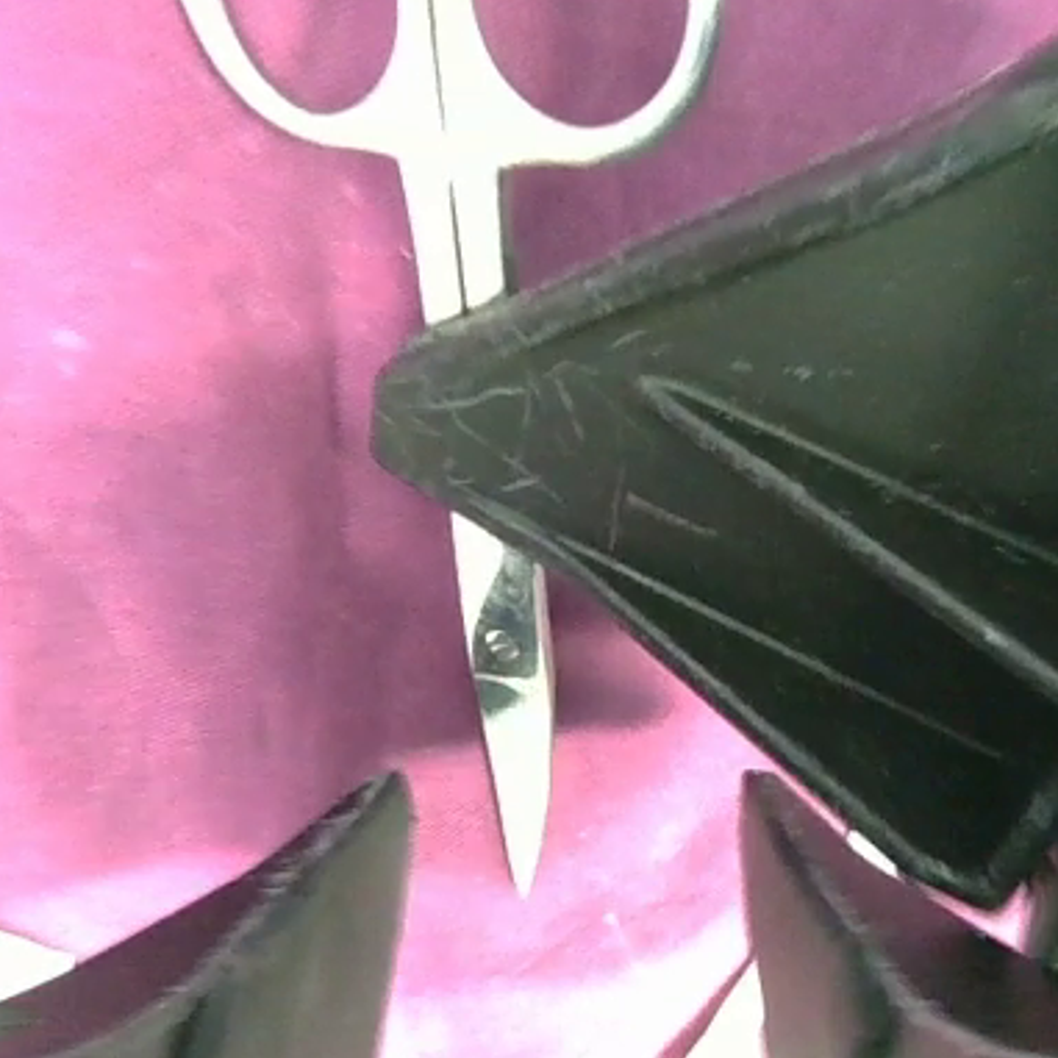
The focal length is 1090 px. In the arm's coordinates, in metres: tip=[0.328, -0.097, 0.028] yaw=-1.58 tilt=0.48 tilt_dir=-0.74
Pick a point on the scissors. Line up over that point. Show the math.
Scissors: pixel (442, 112)
Going straight down, the gripper lands at: (554, 738)
Gap right in the picture ≈ -0.011 m
Gap up in the picture ≈ 0.083 m
Picture right, in the arm's axes = (cos(yaw), sin(yaw)) = (cos(-1.58), sin(-1.58)) = (-0.009, -1.000)
Picture up, in the arm's axes = (-sin(yaw), cos(yaw)) = (1.000, -0.009)
Move = gap right * picture right + gap up * picture up = -0.011 * (-0.009, -1.000) + 0.083 * (1.000, -0.009) = (0.083, 0.010) m
New position = tip + move = (0.328, -0.097) + (0.083, 0.010) = (0.411, -0.087) m
Length of the move = sqrt(0.083^2 + 0.010^2) = 0.084 m
Lined up already (within 0.02 m)? 0.084 >= 0.02, so no
